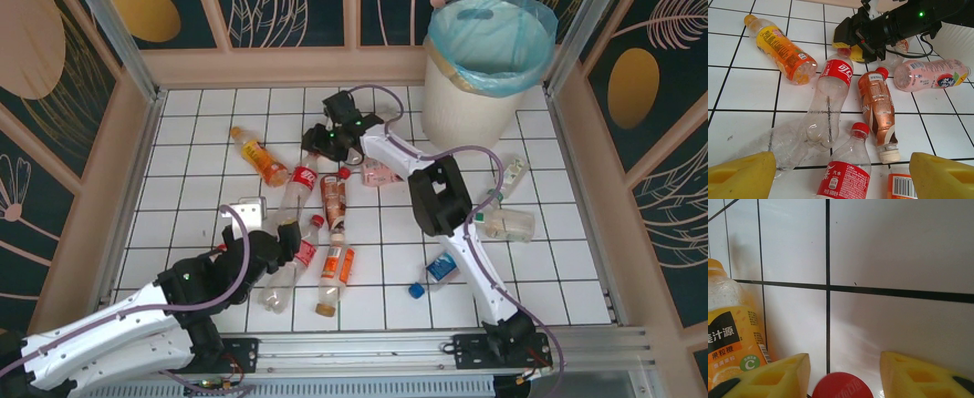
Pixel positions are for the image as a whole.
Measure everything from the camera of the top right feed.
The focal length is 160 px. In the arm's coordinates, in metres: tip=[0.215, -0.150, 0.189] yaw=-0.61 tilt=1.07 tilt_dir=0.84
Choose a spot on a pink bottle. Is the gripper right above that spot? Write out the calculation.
Pink bottle: at (931, 74)
Where the gripper would land: (817, 188)
Error right in the picture ~ 0.225 m
Error up in the picture ~ 0.222 m
Picture right, in the arm's axes = (cos(yaw), sin(yaw)) = (cos(-0.61), sin(-0.61)) = (0.820, -0.573)
Picture up, in the arm's axes = (-sin(yaw), cos(yaw)) = (0.573, 0.820)
Move = error right * picture right + error up * picture up = 0.225 * (0.820, -0.573) + 0.222 * (0.573, 0.820) = (0.312, 0.053) m
New position = tip + move = (0.215, -0.150) + (0.312, 0.053) = (0.527, -0.097) m
Length of the move = sqrt(0.312**2 + 0.053**2) = 0.316 m
Lined up (within 0.02 m)? 0.316 >= 0.02, so no
